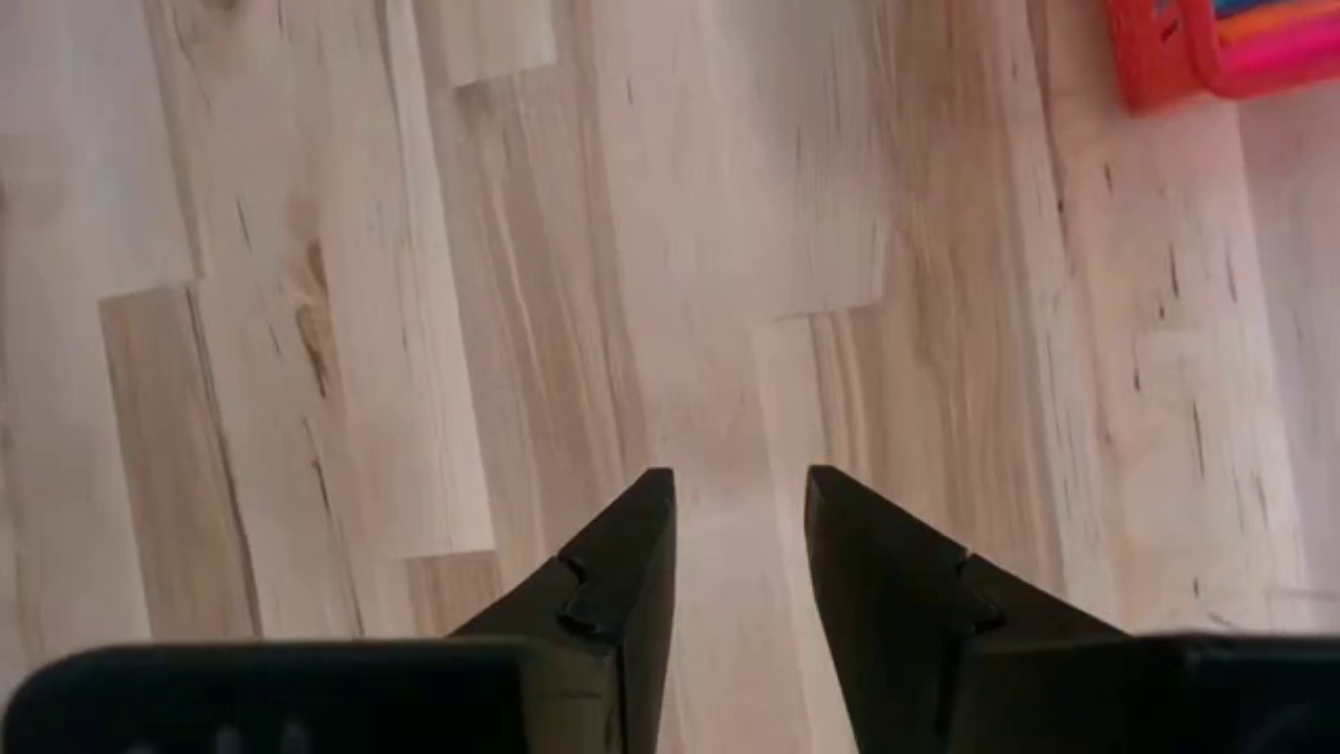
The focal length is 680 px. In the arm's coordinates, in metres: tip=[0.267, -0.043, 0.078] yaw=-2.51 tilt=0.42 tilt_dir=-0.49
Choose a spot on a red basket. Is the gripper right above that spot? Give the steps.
Red basket: at (1152, 70)
Going straight down, the gripper lands at: (780, 450)
Error right in the image ≈ 0.091 m
Error up in the image ≈ 0.096 m
Image right, in the arm's axes = (cos(yaw), sin(yaw)) = (cos(-2.51), sin(-2.51)) = (-0.807, -0.590)
Image up, in the arm's axes = (-sin(yaw), cos(yaw)) = (0.590, -0.807)
Move = error right · image right + error up · image up = 0.091 · (-0.807, -0.590) + 0.096 · (0.590, -0.807) = (-0.017, -0.131) m
Target = tip + move = (0.267, -0.043) + (-0.017, -0.131) = (0.250, -0.174) m
Distance to move = √((-0.017)² + (-0.131)²) = 0.132 m
Lined up (within 0.02 m)? 0.132 ≥ 0.02, so no
